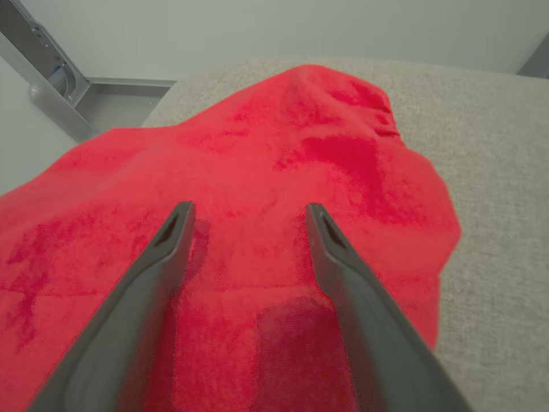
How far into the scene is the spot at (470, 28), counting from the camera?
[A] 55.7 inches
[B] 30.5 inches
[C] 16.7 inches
[C]
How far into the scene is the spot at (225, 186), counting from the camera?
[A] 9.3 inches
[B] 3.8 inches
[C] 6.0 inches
[C]
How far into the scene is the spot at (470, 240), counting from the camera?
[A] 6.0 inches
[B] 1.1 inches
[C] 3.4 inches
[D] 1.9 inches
[A]
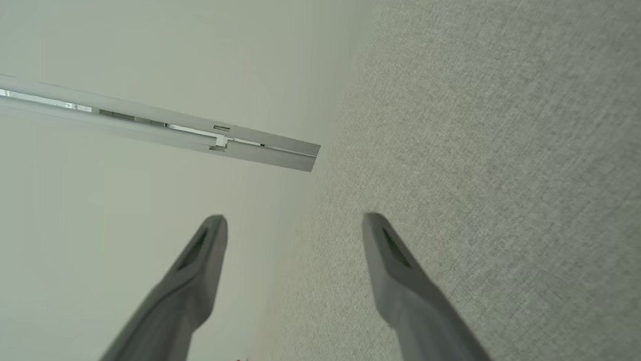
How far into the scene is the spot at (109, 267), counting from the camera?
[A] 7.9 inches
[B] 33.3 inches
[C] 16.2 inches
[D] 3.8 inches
[B]
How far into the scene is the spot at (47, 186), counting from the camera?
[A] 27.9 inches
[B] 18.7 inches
[A]
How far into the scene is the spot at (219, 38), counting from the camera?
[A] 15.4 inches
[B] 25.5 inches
[B]
